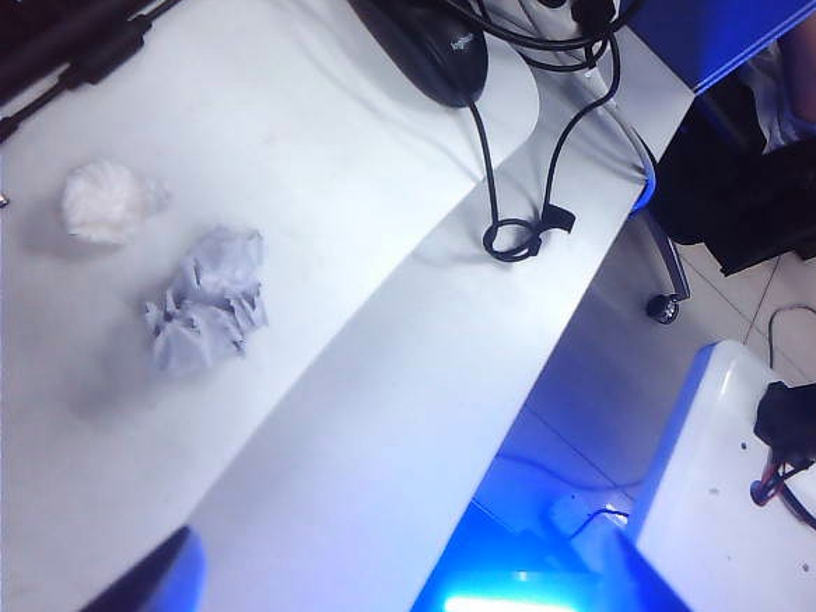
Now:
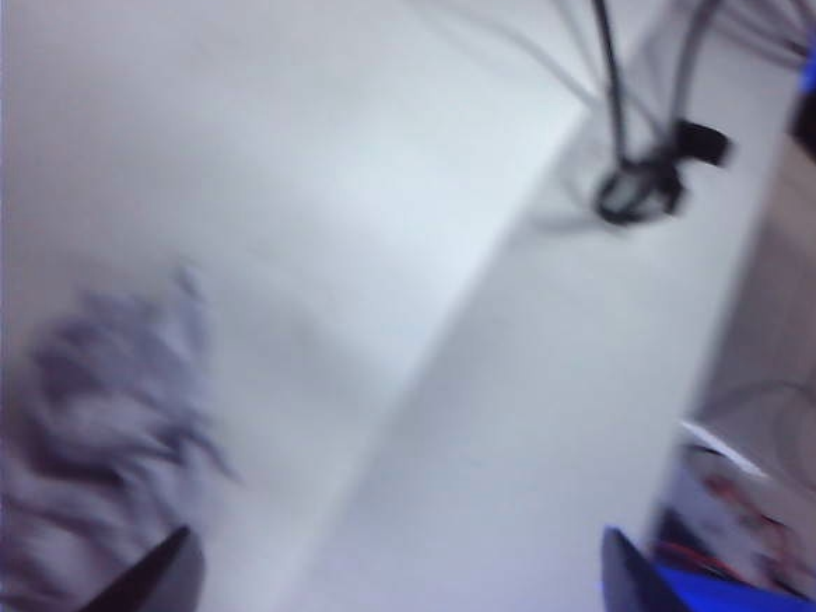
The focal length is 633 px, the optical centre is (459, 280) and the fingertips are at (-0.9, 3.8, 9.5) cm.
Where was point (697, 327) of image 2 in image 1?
[551, 332]
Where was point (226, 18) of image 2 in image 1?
[282, 120]
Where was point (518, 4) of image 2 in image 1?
[442, 129]
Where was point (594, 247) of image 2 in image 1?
[485, 273]
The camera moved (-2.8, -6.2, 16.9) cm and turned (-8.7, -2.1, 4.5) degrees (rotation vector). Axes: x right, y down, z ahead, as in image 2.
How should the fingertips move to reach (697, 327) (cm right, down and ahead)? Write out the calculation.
Match in image 1: (551, 332)
Lens distortion: small
Corrected for the turn = (551, 332) rotated by (8.7, 2.1, -4.5) degrees = (575, 227)
Parallax in x = 575 - 697 = -122 px
Pixels from centre = 575 - 459 = 116 px
Depth = (focal length * move right - pixels from centre * move ahead) / parallax = (633 * (-2.8) - 116 * 16.9) / (-122) = (-1772.4 - 1960.4) / (-122) = -3732.8 / (-122) = 30.6 cm
Right of the camera = (x - centre x) * depth / focal length = (697 - 459) * 30.6 / 633 = 11.5 cm
Down from the camera = (y - centre y) * depth / focal length = (327 - 280) * 30.6 / 633 = 2.3 cm
From the fingertips = (right, down, depth) - fingertips = (11.5, 2.3, 30.6) - (-0.9, 3.8, 9.5) = (12.4, -1.5, 21.1) cm
Would the fingertips close on that exact spot? no
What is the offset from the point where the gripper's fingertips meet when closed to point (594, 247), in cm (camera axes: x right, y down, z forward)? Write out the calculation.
Match in image 1: (485, 273)
Lens distortion: small
Corrected for the turn = (485, 273) rotated by (8.7, 2.1, -4.5) degrees = (504, 173)
Parallax in x = 504 - 594 = -90 px
Pixels from centre = 504 - 459 = 45 px
Depth = (focal length * move right - pixels from centre * move ahead) / parallax = (633 * (-2.8) - 45 * 16.9) / (-90) = (-1772.4 - 760.5) / (-90) = -2532.9 / (-90) = 28.1 cm
Right of the camera = (x - centre x) * depth / focal length = (594 - 459) * 28.1 / 633 = 6.0 cm
Down from the camera = (y - centre y) * depth / focal length = (247 - 280) * 28.1 / 633 = -1.5 cm
From the fingertips = (right, down, depth) - fingertips = (6.0, -1.5, 28.1) - (-0.9, 3.8, 9.5) = (6.9, -5.3, 18.6) cm
Would the fingertips close on that exact spot? no
